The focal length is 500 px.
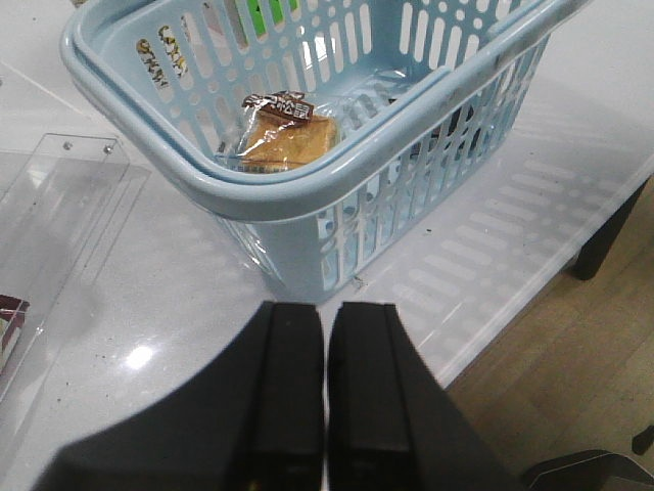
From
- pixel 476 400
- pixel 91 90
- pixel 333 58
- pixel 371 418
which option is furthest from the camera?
pixel 476 400

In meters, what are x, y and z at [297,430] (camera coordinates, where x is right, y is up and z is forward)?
(-0.004, -0.031, 0.075)

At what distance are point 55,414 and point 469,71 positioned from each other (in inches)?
14.20

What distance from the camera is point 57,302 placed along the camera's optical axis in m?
0.419

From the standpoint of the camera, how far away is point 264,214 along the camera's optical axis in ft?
0.757

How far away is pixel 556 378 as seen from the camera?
1078 mm

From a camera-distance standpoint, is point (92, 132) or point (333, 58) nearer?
point (333, 58)

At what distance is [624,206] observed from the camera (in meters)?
0.429

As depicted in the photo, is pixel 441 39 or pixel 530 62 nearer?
pixel 530 62

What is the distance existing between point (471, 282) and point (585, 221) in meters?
0.112

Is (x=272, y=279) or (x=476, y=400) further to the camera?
(x=476, y=400)

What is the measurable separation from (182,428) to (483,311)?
341 millimetres

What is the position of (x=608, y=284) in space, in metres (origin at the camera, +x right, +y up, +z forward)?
(0.658, -0.145, 1.185)

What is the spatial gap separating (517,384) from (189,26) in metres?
1.000

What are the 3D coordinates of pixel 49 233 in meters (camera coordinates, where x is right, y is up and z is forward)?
(-0.254, -0.010, 0.461)

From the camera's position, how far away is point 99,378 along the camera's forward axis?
0.377 metres

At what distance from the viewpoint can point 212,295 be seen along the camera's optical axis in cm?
40.8

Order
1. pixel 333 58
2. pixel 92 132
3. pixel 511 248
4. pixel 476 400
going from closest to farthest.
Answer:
1. pixel 511 248
2. pixel 333 58
3. pixel 92 132
4. pixel 476 400

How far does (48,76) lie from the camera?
1.959ft

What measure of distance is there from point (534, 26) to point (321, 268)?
0.191 meters

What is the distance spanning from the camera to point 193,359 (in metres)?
0.379

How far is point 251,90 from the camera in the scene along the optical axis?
17.44 inches

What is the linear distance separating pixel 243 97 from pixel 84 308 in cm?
22.1
